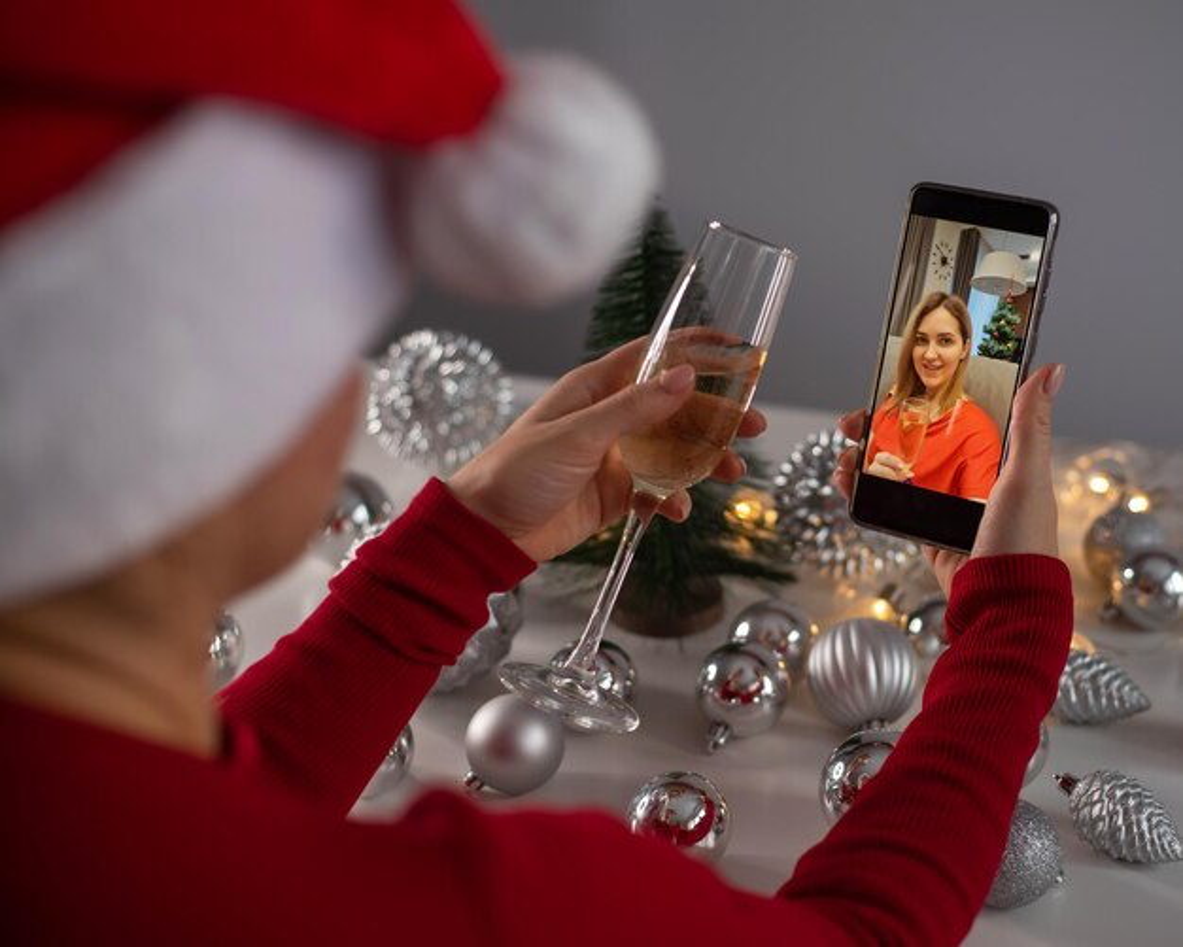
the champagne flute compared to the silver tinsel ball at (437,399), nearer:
The champagne flute
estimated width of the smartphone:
67 millimeters
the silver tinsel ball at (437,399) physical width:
86 millimeters
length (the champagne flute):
223 millimeters
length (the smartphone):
160 millimeters
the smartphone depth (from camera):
993 millimeters
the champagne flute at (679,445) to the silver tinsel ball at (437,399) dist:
350 millimeters
